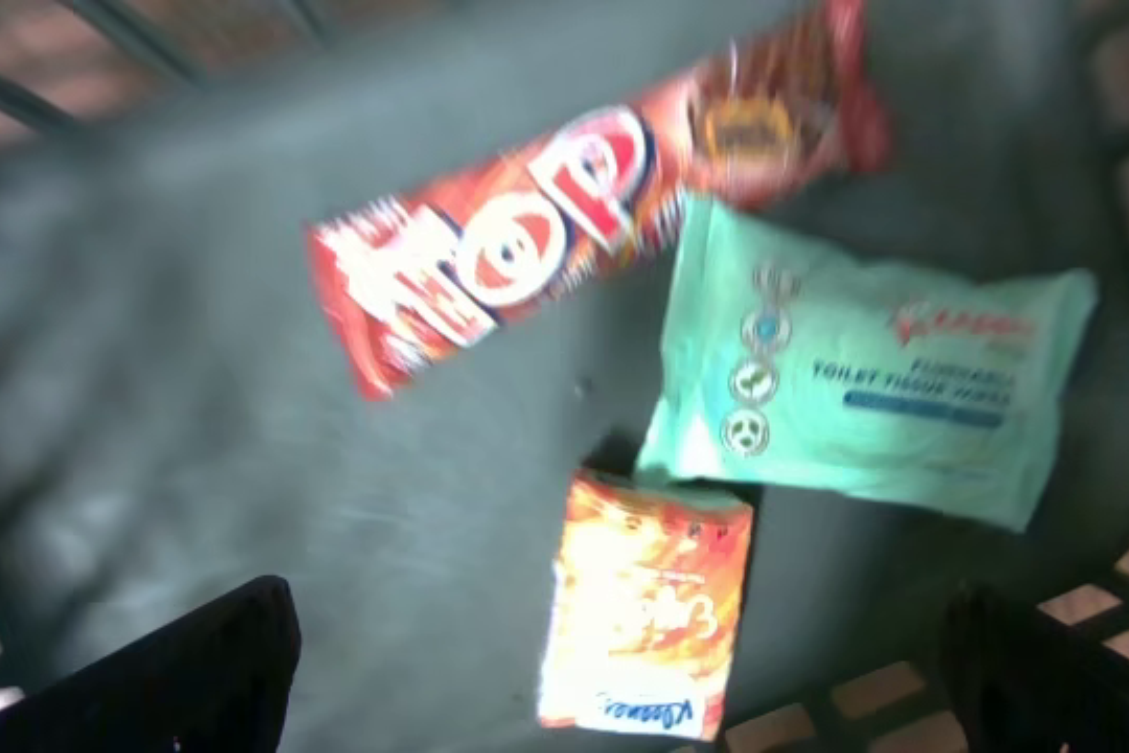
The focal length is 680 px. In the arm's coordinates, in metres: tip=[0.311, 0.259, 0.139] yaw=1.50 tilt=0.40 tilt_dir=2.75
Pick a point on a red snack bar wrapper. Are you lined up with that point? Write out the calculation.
Red snack bar wrapper: pixel (438, 264)
Where the gripper would land: (559, 454)
Gap right in the image: about -0.034 m
Gap up in the image: about 0.057 m
Image right, in the arm's axes = (cos(yaw), sin(yaw)) = (cos(1.50), sin(1.50)) = (0.071, 0.997)
Image up, in the arm's axes = (-sin(yaw), cos(yaw)) = (-0.997, 0.071)
Move = gap right * image right + gap up * image up = -0.034 * (0.071, 0.997) + 0.057 * (-0.997, 0.071) = (-0.059, -0.030) m
New position = tip + move = (0.311, 0.259) + (-0.059, -0.030) = (0.252, 0.229) m
Distance to move = sqrt((-0.059)^2 + (-0.030)^2) = 0.066 m
Lined up (within 0.02 m)? 0.066 >= 0.02, so no
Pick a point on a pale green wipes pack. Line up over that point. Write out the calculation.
Pale green wipes pack: pixel (866, 377)
Where the gripper would land: (559, 454)
Gap right in the image: about 0.087 m
Gap up in the image: about 0.026 m
Image right, in the arm's axes = (cos(yaw), sin(yaw)) = (cos(1.50), sin(1.50)) = (0.071, 0.997)
Image up, in the arm's axes = (-sin(yaw), cos(yaw)) = (-0.997, 0.071)
Move = gap right * image right + gap up * image up = 0.087 * (0.071, 0.997) + 0.026 * (-0.997, 0.071) = (-0.020, 0.089) m
New position = tip + move = (0.311, 0.259) + (-0.020, 0.089) = (0.291, 0.348) m
Distance to move = sqrt((-0.020)^2 + 0.089^2) = 0.091 m
Lined up already (within 0.02 m)? 0.091 >= 0.02, so no
